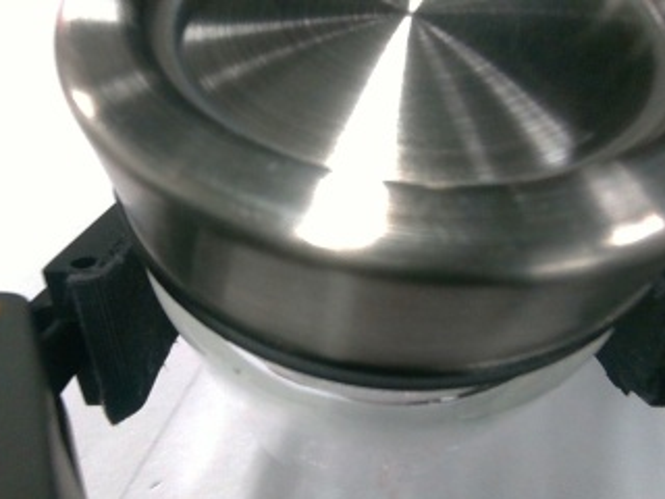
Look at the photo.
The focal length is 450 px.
In camera coordinates, the jar at (400, 258) has a depth of 0.044 m.
Pixel (424, 460) has a depth from the camera of 0.180 m.
The range from the camera to pixel (138, 394) is 0.084 m.
Comparing how far pixel (161, 470) and pixel (30, 271) are from the camera, the farther is pixel (30, 271).
The estimated depth of pixel (150, 371) from the camera is 0.087 m.
The camera sees pixel (121, 391) at a depth of 0.081 m.
The distance from the camera to pixel (663, 427) comes out to 0.195 m.
A string stretched from the jar at (400, 258) to pixel (161, 470) would measure 0.168 m.
